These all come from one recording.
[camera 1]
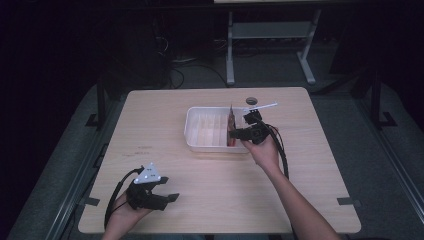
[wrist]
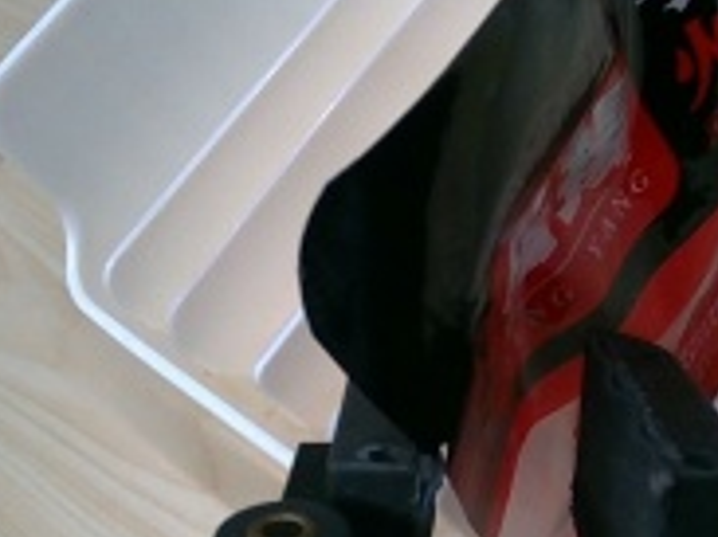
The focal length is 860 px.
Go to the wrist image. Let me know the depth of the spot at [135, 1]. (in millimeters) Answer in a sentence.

The spot at [135, 1] is at a depth of 216mm.

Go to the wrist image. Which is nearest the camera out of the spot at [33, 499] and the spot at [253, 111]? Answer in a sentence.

The nearer to the camera, of the spot at [33, 499] and the spot at [253, 111], is the spot at [253, 111].

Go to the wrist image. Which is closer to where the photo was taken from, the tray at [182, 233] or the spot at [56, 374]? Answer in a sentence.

Measured from the camera, the closer of the tray at [182, 233] and the spot at [56, 374] is the tray at [182, 233].

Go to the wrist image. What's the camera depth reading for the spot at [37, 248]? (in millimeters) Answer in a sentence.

The scene depth at the spot at [37, 248] is 318mm.

